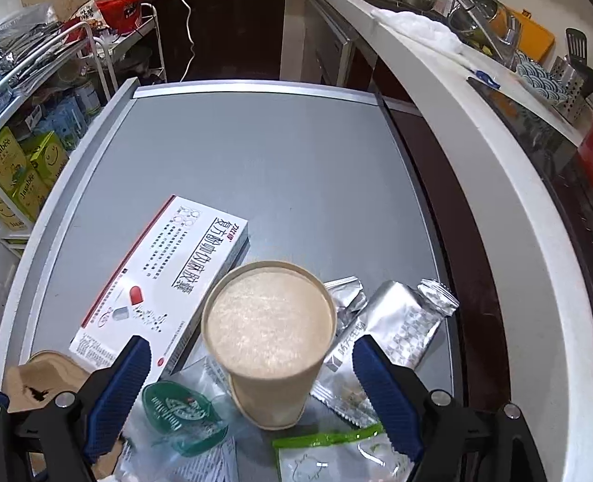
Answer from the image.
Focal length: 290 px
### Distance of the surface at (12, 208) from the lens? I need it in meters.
approximately 0.341 metres

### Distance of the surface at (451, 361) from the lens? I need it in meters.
approximately 0.194 metres

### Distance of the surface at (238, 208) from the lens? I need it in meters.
approximately 0.245 metres

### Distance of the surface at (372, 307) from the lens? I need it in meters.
approximately 0.189 metres

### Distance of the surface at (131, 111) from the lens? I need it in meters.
approximately 0.318 metres

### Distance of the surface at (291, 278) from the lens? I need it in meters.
approximately 0.121 metres

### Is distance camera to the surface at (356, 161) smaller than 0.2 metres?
nope

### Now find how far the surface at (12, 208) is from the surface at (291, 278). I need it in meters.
approximately 0.583 metres

